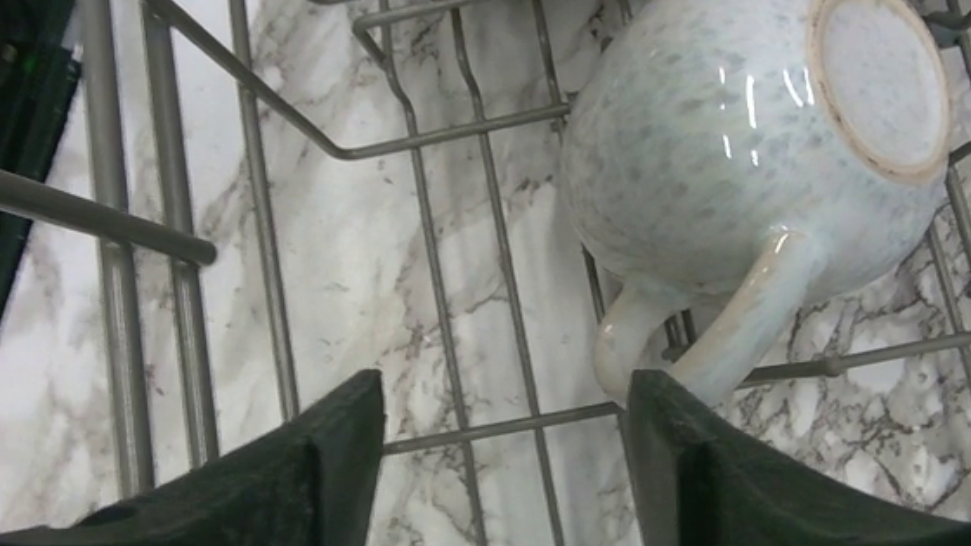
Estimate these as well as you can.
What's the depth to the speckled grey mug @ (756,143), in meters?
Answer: 0.147 m
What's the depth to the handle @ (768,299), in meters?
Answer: 0.152 m
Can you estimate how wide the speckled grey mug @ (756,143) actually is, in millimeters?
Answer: 100 mm
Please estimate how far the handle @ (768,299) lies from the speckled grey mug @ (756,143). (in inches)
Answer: 1.4 in
